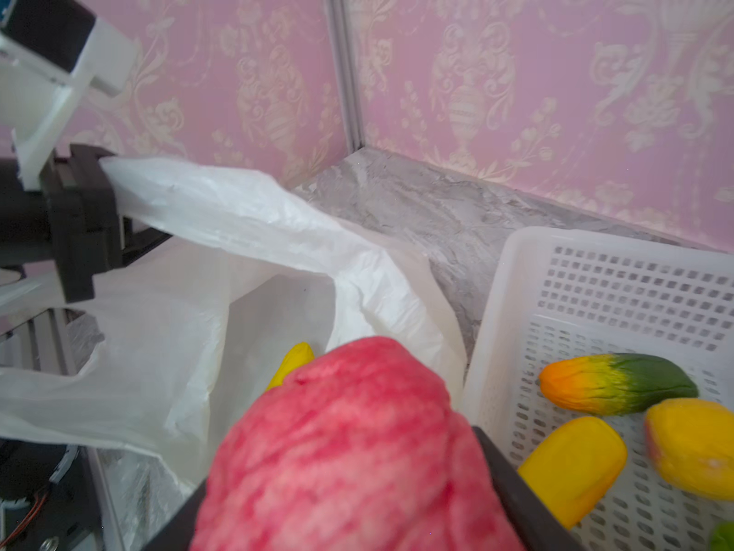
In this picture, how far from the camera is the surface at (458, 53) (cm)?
56.5 cm
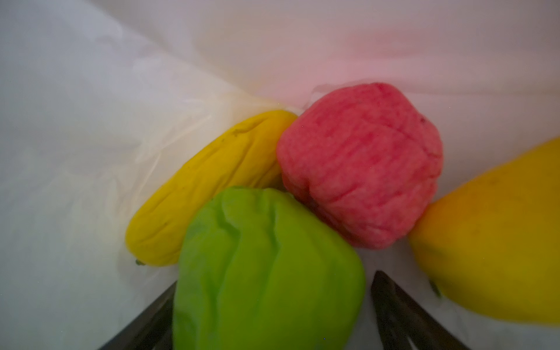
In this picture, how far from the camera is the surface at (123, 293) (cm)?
13.5 cm
